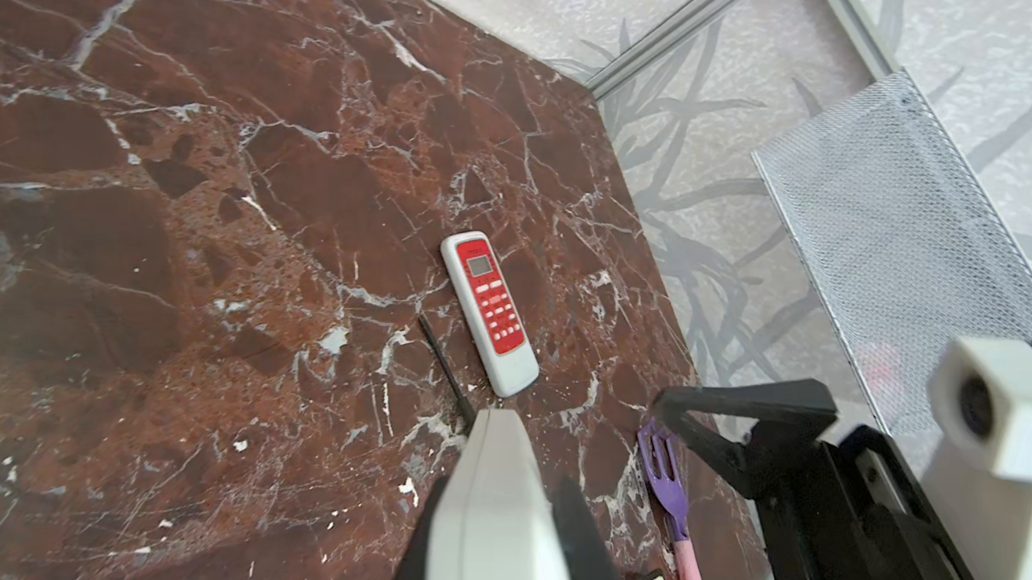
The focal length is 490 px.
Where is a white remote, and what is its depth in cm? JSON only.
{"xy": [494, 321], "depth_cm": 41.5}
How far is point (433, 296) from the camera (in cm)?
39.9
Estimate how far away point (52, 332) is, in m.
0.22
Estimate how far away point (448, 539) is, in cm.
6.2
